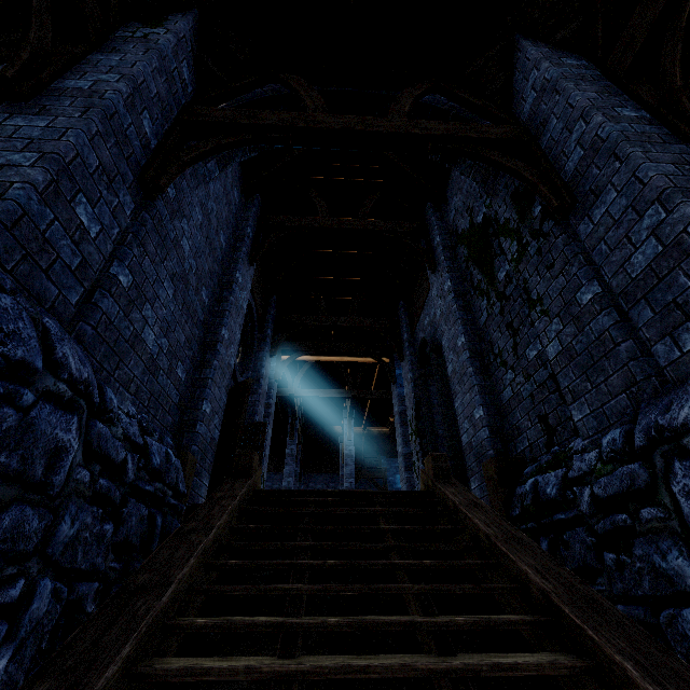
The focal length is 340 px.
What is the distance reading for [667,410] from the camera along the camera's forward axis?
2.44 metres

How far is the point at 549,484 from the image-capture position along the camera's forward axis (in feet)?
11.7

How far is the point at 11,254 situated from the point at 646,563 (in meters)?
4.49

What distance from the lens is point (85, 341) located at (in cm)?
271

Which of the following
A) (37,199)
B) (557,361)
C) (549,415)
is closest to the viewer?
(37,199)

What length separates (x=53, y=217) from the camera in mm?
2357

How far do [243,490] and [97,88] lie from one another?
14.6 feet

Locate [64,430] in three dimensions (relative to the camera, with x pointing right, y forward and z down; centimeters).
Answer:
(-165, 203, 50)

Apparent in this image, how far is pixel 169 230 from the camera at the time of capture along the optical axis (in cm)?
406

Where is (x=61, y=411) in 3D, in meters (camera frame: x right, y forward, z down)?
(-1.68, 2.04, 0.39)

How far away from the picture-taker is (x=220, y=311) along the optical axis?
6.57m

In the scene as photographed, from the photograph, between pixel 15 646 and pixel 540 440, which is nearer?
pixel 15 646

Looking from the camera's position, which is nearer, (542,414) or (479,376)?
(542,414)

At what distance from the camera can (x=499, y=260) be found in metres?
5.76

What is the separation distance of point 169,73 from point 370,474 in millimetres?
24333

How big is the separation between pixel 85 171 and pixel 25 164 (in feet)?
1.32

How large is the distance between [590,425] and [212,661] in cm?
354

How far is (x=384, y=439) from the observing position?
25.7m

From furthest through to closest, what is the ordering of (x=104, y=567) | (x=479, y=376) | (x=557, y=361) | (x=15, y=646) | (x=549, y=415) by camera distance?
(x=479, y=376) > (x=549, y=415) > (x=557, y=361) > (x=104, y=567) > (x=15, y=646)

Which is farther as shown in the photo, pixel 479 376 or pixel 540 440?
pixel 479 376

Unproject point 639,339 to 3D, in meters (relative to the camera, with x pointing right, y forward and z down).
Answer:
(2.51, 2.94, -0.05)

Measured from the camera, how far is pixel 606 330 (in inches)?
124

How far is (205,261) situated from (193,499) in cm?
387
